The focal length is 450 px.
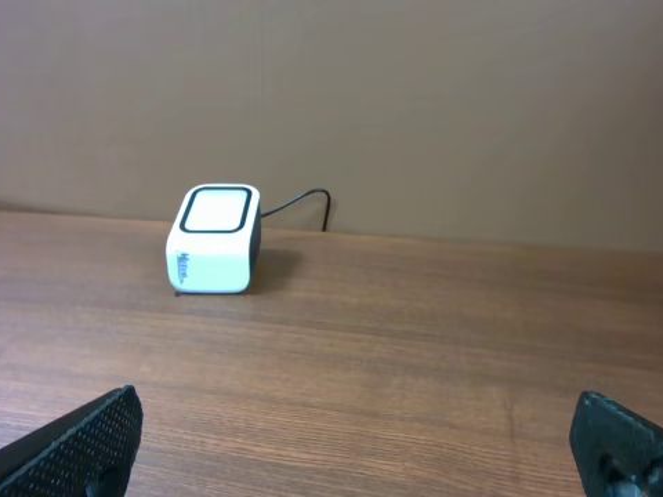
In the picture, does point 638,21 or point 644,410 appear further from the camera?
point 638,21

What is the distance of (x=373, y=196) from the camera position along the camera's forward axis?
2.040 ft

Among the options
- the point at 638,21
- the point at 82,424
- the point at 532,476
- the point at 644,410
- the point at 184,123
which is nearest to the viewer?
the point at 82,424

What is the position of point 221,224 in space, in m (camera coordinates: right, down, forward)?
(-0.121, -0.027, 0.506)

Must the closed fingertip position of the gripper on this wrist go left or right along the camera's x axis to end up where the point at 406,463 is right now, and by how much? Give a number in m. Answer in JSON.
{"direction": "right", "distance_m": 0.046}

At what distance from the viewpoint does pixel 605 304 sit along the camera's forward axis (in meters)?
0.473

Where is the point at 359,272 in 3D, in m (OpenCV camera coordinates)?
(0.035, 0.029, 0.545)

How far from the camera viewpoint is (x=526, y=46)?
0.503 m

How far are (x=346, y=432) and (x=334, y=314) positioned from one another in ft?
0.509

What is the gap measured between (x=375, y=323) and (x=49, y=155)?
568mm

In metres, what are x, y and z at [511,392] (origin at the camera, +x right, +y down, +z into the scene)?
(0.147, 0.118, 0.357)

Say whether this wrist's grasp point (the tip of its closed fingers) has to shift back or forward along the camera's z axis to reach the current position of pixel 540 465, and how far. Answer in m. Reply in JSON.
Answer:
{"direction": "forward", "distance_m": 0.200}

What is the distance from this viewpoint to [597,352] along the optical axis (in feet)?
1.309

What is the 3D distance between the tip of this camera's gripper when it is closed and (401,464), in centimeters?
23.7

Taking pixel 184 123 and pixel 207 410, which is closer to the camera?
pixel 207 410

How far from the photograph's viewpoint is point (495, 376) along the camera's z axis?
0.376m

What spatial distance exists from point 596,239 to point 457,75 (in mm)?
293

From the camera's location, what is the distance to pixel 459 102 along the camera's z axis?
54.5cm

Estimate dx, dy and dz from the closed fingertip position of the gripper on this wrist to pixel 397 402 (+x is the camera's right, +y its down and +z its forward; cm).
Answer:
(4.7, 8.7, 25.6)

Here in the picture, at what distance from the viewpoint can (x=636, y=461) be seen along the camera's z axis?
0.071 meters

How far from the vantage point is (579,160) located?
54.8 centimetres

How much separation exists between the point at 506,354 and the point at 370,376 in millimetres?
129

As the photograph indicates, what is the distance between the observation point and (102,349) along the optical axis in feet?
1.372

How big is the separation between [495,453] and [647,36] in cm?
48.1

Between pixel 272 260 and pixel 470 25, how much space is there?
14.41 inches

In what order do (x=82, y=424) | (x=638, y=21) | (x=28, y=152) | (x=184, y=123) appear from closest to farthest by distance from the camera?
(x=82, y=424)
(x=638, y=21)
(x=184, y=123)
(x=28, y=152)

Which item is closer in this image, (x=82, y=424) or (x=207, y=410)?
(x=82, y=424)
